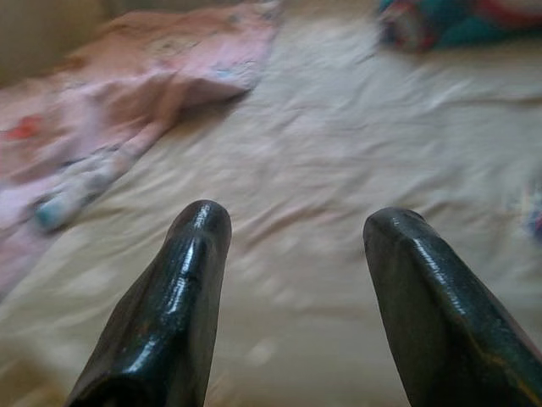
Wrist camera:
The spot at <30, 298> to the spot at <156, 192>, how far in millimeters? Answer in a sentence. The spot at <30, 298> and the spot at <156, 192> are 216 mm apart.
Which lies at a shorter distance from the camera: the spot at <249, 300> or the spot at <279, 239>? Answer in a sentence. Of the spot at <249, 300> and the spot at <279, 239>, the shallower in depth is the spot at <249, 300>.
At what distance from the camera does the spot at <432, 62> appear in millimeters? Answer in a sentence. The distance from the camera to the spot at <432, 62> is 828 mm.
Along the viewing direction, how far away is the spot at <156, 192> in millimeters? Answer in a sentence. The spot at <156, 192> lies at roughly 536 mm from the camera.
